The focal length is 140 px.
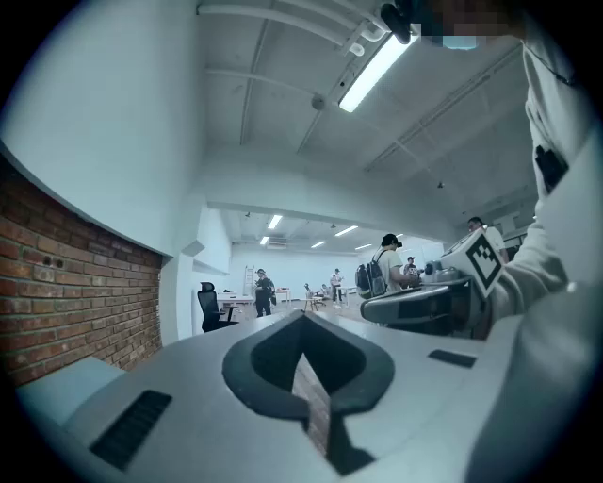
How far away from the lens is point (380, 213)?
2722 millimetres

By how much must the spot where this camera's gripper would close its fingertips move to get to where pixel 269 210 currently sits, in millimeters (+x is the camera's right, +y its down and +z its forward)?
(-436, -478, 1833)

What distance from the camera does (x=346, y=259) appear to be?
6367 mm

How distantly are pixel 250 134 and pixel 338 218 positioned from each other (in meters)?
1.97

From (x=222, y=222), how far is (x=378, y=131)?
4345 mm

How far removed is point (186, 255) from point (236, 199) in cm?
91.8

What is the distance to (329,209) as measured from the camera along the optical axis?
223.1cm

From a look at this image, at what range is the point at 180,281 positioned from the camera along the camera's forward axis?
3.989 feet

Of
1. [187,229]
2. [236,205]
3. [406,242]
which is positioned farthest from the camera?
[406,242]

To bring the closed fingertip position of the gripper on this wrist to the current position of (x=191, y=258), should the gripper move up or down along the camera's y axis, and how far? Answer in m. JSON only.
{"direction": "down", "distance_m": 0.162}

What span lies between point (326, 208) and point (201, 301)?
8.301ft

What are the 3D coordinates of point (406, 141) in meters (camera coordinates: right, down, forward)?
(1.919, -1.815, 1.903)

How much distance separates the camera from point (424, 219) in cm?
363.2

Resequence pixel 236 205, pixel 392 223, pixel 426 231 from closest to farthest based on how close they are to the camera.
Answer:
pixel 236 205
pixel 392 223
pixel 426 231

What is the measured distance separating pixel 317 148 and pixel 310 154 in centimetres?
17.8

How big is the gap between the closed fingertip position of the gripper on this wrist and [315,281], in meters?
6.02

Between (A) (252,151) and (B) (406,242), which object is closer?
(A) (252,151)

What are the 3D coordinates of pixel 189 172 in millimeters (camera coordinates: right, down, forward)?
(-1279, -799, 1307)

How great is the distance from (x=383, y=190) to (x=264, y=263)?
184.92 inches

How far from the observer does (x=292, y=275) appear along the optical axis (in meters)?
5.71

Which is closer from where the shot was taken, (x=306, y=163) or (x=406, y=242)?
(x=306, y=163)

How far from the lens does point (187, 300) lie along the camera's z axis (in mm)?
1343

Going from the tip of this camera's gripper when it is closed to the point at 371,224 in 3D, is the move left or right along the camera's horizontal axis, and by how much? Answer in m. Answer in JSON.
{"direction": "right", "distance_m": 1.405}

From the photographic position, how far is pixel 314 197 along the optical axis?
2.18m

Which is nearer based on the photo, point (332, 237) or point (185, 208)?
point (185, 208)

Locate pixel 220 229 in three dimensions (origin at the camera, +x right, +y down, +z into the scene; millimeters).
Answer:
(-2223, -320, 3672)

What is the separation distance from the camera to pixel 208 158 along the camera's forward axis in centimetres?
164.8
